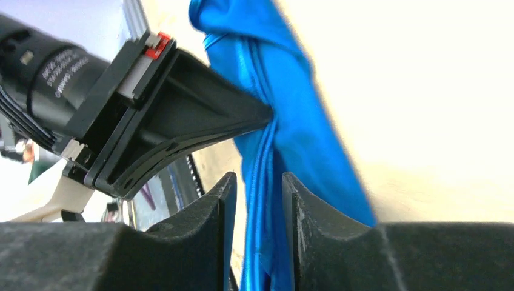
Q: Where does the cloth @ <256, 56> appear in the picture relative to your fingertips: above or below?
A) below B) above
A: B)
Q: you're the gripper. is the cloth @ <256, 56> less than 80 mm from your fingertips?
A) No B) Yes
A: A)
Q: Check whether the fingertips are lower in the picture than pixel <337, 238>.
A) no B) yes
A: A)
